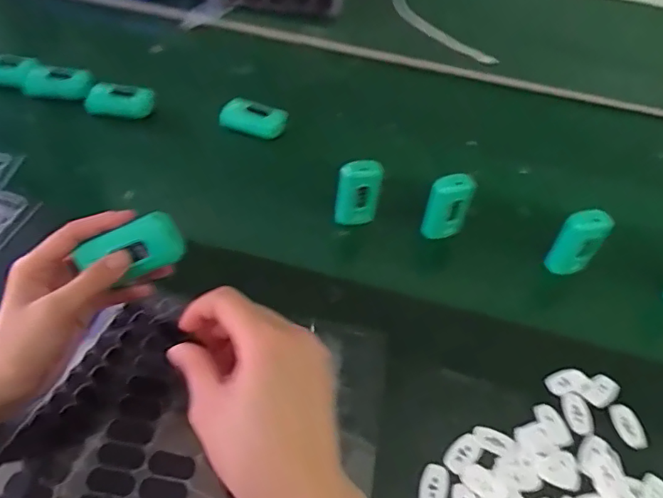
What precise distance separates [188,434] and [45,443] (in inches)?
3.68

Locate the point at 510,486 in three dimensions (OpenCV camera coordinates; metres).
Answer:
(0.123, 0.164, 0.373)

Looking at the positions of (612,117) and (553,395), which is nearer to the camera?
(553,395)

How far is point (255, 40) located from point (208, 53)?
74mm

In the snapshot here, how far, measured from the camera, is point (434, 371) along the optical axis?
0.424 metres

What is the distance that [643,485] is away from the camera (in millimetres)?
379

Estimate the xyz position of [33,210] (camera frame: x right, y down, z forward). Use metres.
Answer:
(-0.278, -0.036, 0.507)

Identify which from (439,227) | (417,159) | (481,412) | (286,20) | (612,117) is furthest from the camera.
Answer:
(286,20)

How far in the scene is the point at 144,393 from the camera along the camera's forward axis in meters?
0.388

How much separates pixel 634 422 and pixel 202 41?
0.670 meters

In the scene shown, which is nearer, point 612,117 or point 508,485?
point 508,485

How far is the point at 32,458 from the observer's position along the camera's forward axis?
1.159ft

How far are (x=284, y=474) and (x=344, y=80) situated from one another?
548mm

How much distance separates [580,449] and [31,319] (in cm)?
38.3

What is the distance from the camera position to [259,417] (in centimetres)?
25.8

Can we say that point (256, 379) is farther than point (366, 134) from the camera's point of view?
No

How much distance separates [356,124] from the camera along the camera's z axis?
2.013 ft

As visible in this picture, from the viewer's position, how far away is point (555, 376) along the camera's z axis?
0.429 meters

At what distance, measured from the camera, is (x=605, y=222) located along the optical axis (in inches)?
18.85

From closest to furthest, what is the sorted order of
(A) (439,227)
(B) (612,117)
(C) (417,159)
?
(A) (439,227) → (C) (417,159) → (B) (612,117)

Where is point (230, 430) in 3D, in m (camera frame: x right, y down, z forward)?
(-0.048, 0.087, 0.259)

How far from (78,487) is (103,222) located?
169mm

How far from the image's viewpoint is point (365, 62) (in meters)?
0.744
